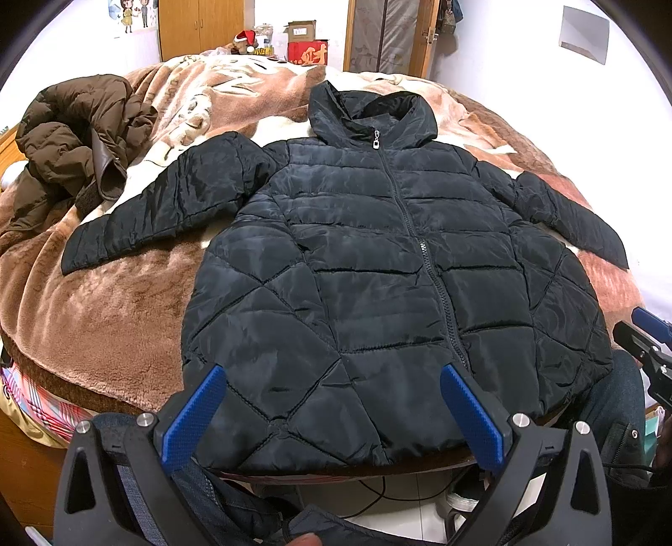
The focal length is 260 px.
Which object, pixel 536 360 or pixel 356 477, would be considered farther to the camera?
pixel 536 360

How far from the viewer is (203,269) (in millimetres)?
225

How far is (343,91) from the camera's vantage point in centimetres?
55.6

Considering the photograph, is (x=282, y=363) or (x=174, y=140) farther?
(x=174, y=140)

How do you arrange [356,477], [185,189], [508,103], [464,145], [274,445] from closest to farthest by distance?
[274,445] → [356,477] → [185,189] → [464,145] → [508,103]

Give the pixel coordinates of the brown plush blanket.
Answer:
[105,311]

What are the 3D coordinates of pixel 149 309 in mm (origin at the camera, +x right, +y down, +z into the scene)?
(-210, 24, 243)

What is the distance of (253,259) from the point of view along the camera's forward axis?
0.240m

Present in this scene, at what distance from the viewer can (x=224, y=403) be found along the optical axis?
156 millimetres

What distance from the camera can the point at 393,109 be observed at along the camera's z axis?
1.670ft

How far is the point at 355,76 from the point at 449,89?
0.629m

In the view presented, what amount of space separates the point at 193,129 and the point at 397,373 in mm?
691

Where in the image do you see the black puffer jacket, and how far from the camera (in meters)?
[378, 269], 0.271 meters

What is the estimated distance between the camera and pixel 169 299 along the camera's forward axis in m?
0.255

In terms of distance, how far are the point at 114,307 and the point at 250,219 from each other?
21.6cm

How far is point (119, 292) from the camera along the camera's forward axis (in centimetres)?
25.4

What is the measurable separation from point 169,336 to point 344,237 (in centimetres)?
22.3

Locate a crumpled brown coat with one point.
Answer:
(75, 134)

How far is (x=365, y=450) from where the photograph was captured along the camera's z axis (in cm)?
16.4

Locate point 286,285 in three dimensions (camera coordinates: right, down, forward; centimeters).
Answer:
(-4.2, -0.3, 23.5)
